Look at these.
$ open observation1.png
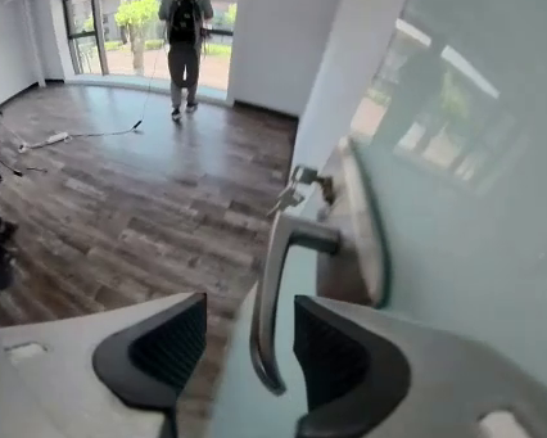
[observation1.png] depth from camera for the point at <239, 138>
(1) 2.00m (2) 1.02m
1
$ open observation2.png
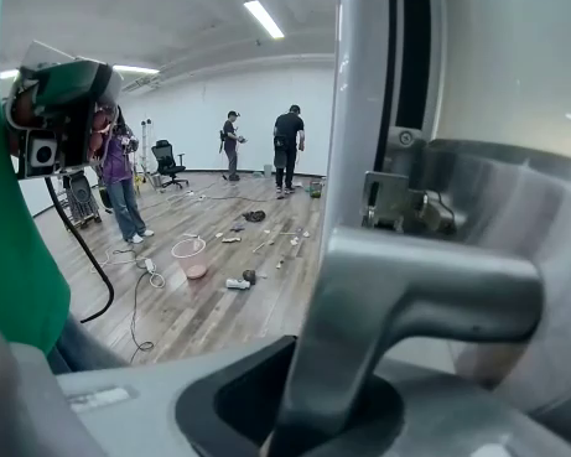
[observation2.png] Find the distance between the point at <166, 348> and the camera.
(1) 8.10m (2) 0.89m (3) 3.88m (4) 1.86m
2
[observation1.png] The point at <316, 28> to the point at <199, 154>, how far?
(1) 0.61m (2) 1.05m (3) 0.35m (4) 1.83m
4
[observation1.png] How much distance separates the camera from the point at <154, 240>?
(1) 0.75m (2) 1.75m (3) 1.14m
3
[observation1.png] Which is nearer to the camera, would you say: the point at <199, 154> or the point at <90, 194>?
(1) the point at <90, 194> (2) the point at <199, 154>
1
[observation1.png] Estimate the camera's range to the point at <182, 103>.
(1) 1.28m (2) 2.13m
2
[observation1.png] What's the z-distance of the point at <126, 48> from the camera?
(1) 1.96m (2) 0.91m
1
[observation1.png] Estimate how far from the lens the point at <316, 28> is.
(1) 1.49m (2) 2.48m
1
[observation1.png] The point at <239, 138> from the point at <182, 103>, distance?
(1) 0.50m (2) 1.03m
2
